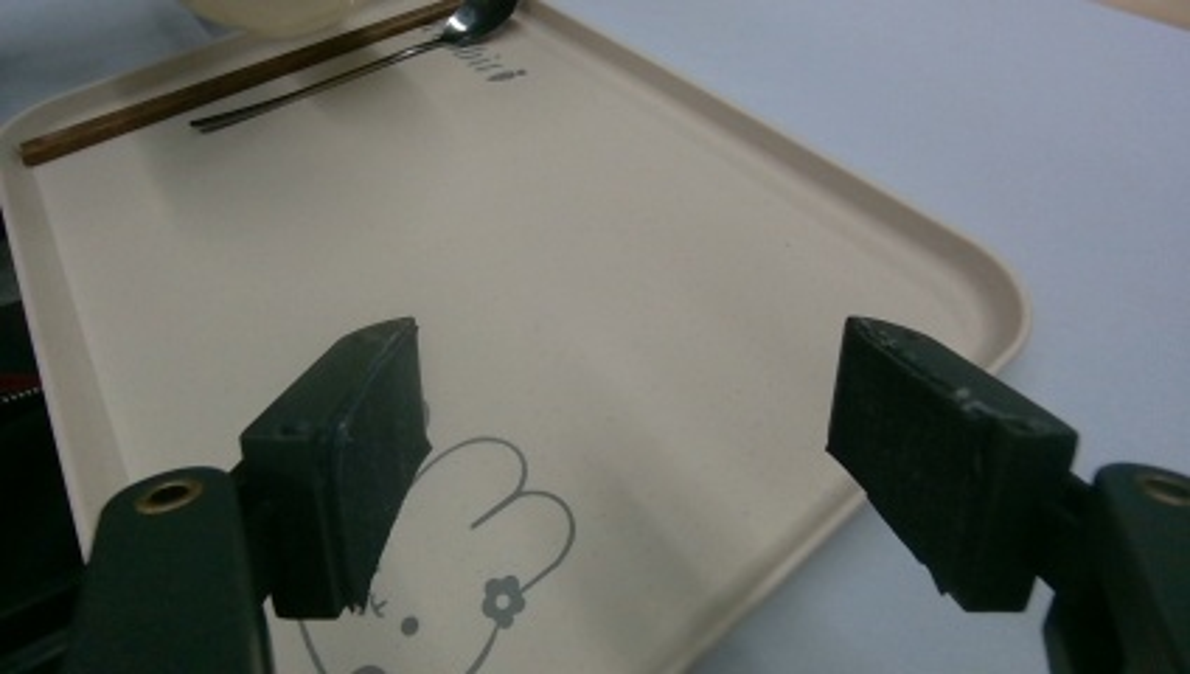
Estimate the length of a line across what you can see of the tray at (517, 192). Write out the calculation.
Real span ≈ 30.5 cm
Opposite edges: (51, 400), (1016, 289)
Apparent span = √((1016 - 51)² + (400 - 289)²) = 971 px
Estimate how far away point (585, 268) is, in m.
0.223
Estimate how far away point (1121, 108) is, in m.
0.268
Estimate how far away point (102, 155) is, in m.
0.287
